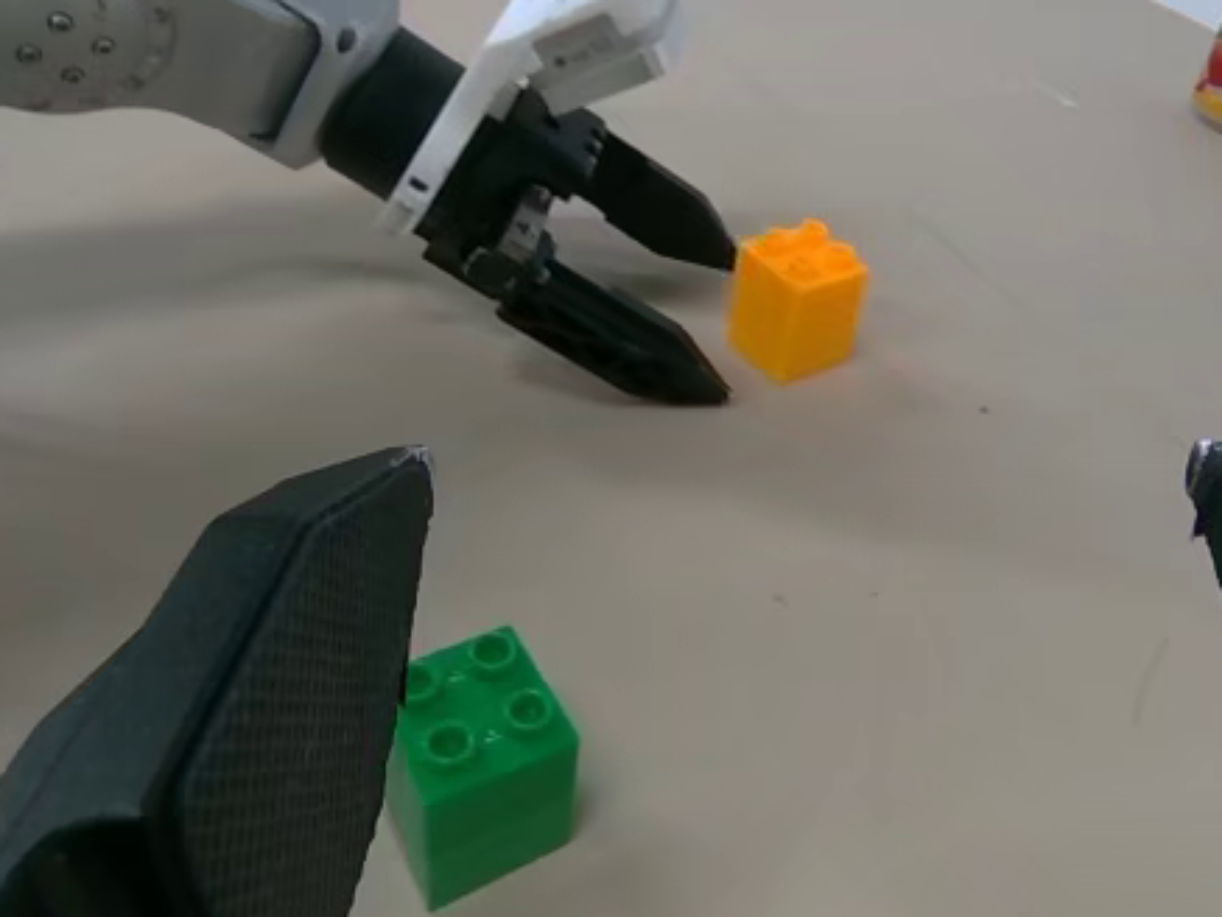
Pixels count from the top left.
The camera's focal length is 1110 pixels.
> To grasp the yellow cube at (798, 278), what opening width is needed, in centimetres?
Something like 3.7 centimetres.
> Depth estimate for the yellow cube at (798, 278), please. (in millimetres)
323 millimetres, roughly.
